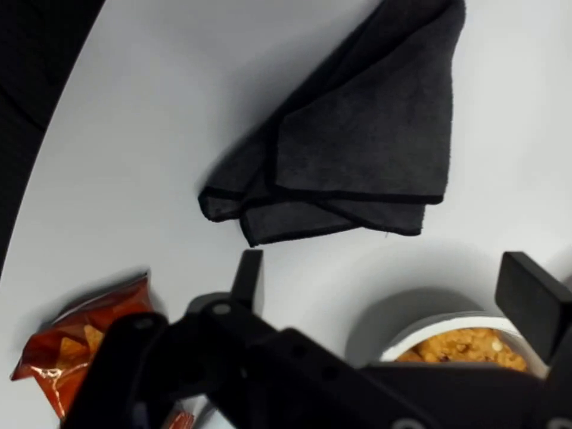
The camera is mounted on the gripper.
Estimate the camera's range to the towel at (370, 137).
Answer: Around 257 mm
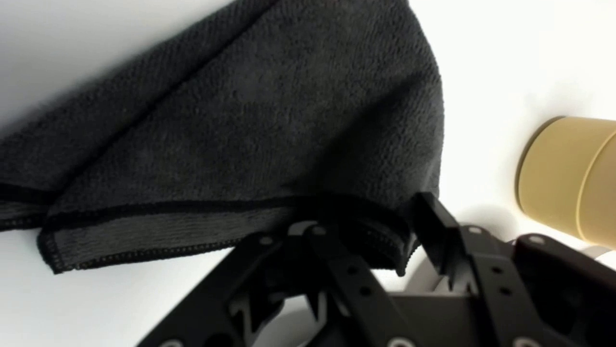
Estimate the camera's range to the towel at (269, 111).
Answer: Around 170 mm
